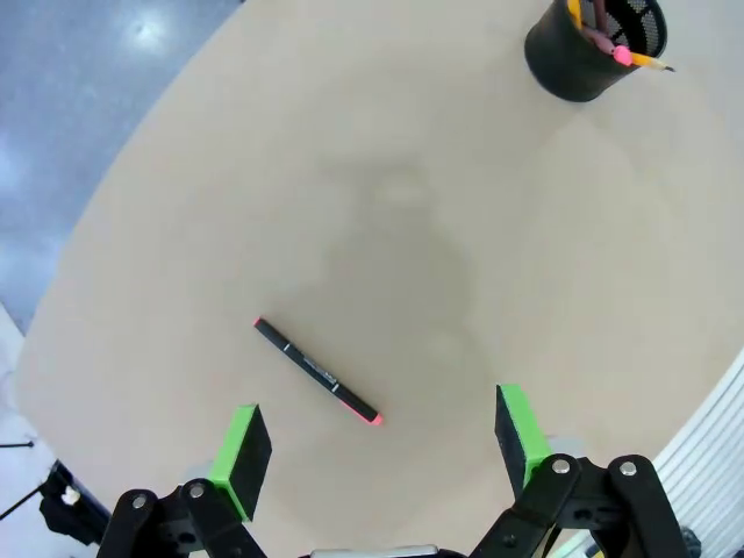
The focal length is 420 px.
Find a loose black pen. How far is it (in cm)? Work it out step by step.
Position in the image: (316, 372)
Edges: (255, 321), (379, 422)
Apparent span = √((379 - 255)² + (422 - 321)²) = 160 px
Actual span ≈ 13.6 cm
Depth = focal length × actual span / apparent span = 420 × 13.6 / 160 = 35.7 cm
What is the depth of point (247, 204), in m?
0.335
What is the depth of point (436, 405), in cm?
35.2
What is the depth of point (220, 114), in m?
0.325
